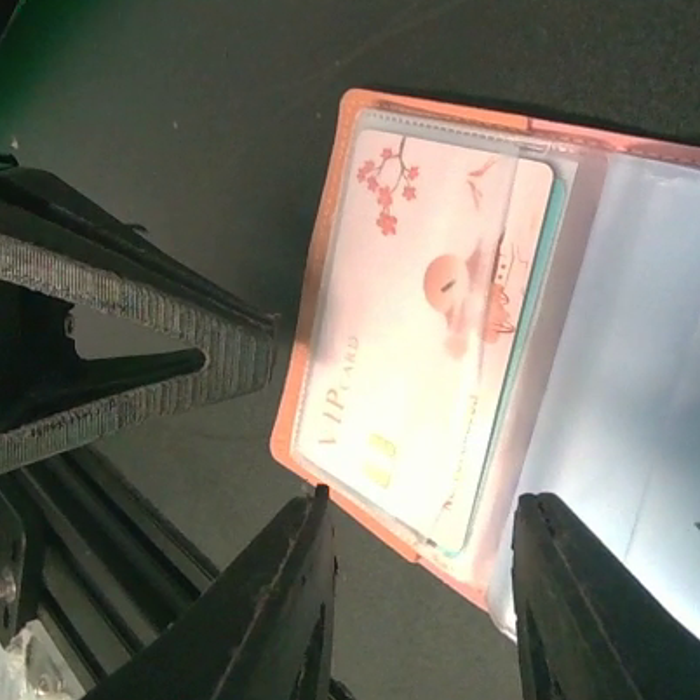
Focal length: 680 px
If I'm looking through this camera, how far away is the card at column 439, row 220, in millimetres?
152 millimetres
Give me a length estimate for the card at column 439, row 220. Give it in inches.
3 inches
